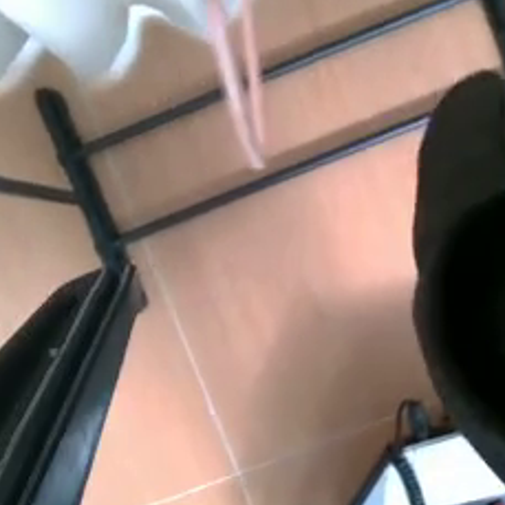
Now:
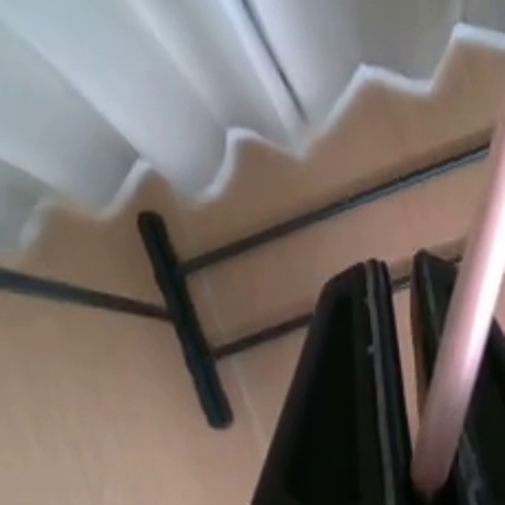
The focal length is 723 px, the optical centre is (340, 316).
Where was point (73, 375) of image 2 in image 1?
out of view
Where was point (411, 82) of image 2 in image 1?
out of view
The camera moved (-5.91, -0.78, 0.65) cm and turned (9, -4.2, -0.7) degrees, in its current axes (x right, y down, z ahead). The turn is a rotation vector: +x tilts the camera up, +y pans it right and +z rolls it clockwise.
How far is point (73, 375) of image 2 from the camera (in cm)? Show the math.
Match in image 1: out of view, so can't triangulate
Estimated depth ≈ 129.6 cm
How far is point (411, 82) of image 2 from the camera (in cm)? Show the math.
Match in image 1: out of view, so can't triangulate
Estimated depth ≈ 125.2 cm
